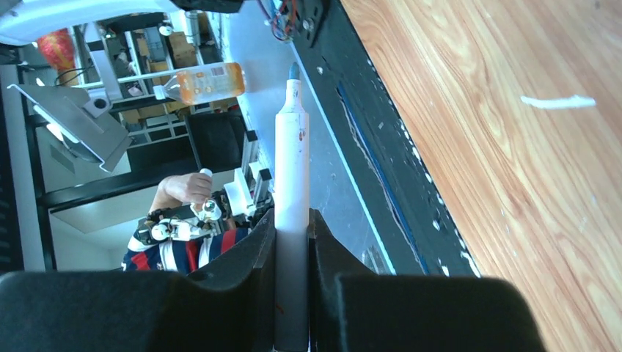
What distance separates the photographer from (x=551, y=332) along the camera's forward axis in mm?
197

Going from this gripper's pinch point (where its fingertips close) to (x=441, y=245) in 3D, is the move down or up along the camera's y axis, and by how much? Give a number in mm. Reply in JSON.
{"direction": "down", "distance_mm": 42}

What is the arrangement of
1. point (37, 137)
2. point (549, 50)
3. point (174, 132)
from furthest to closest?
point (174, 132) → point (37, 137) → point (549, 50)

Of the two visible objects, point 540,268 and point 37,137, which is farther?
point 37,137

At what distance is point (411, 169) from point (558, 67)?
0.457 ft

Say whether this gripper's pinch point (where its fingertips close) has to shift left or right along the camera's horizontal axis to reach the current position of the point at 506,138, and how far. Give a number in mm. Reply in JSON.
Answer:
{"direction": "right", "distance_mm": 126}

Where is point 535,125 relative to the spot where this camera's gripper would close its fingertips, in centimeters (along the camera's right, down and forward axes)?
(13.1, -4.7, 2.4)

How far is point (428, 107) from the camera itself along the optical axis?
241 millimetres

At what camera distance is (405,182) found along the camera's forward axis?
0.294m

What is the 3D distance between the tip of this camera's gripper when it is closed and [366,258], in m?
0.287

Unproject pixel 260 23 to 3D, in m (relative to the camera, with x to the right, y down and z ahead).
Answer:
(-0.083, -0.262, 0.545)

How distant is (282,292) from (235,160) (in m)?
2.439

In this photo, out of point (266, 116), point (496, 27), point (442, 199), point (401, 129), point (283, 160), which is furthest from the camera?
point (266, 116)

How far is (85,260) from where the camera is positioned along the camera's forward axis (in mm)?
3947

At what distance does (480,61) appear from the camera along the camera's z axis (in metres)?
0.192

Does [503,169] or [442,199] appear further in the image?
[442,199]

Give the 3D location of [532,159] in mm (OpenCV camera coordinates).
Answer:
(128, -8, 179)

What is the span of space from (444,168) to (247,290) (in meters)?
0.219

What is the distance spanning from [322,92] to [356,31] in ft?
0.344

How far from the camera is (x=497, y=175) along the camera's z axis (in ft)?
0.663

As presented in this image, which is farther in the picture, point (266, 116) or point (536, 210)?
point (266, 116)

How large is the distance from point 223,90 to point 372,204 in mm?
508

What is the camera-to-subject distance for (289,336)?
0.103m

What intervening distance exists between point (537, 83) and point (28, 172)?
462.5cm

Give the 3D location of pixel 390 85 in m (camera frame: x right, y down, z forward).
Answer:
(0.072, -0.078, 0.276)

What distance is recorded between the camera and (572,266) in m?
0.174

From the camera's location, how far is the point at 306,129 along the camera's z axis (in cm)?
11.8
